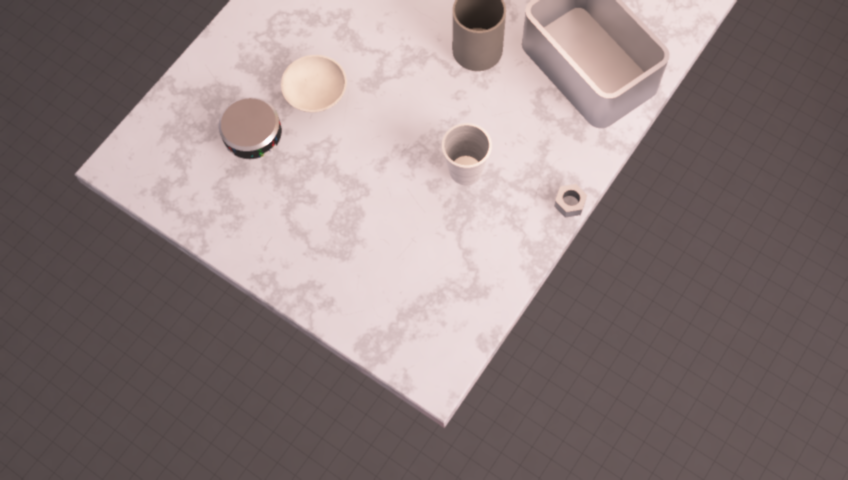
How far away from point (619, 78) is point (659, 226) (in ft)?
3.065

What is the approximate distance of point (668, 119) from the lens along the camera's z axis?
2.500 metres

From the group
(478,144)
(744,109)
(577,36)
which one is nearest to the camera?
(478,144)

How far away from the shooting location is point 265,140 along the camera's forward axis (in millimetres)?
1457

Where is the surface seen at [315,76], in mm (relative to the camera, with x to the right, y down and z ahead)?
(-158, -238, 1531)

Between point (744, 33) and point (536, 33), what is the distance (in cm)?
130.0

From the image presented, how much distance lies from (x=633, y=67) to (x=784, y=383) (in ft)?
3.365

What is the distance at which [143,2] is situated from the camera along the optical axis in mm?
2661

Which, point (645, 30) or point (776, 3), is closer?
point (645, 30)

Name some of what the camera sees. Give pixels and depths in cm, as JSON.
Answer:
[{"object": "bin", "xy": [599, 52], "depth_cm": 153.7}, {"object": "can", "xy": [250, 128], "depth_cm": 146.5}]

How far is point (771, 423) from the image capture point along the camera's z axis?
221.8 cm

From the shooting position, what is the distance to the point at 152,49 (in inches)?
102.62

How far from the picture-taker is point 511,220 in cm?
144.1

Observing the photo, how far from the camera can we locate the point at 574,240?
2.387 m

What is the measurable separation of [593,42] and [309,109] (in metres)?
0.427

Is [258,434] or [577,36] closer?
[577,36]

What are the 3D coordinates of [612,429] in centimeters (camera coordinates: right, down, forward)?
(39.7, 40.0, 222.1)

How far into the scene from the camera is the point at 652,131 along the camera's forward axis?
248.9 centimetres
